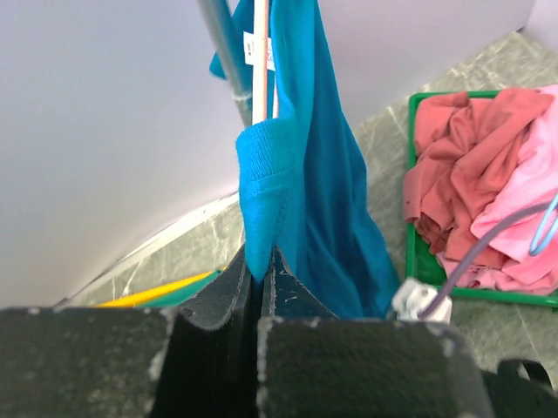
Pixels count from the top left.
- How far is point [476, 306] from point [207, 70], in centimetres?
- Around 52.0 centimetres.
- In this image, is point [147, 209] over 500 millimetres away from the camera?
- yes
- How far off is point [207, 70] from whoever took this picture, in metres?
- It's about 0.476 metres away.
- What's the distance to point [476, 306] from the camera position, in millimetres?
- The depth is 503 millimetres.
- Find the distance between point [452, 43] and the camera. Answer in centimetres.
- Point [452, 43] sits about 66.4 centimetres away.
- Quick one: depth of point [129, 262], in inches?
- It's 27.0 inches away.
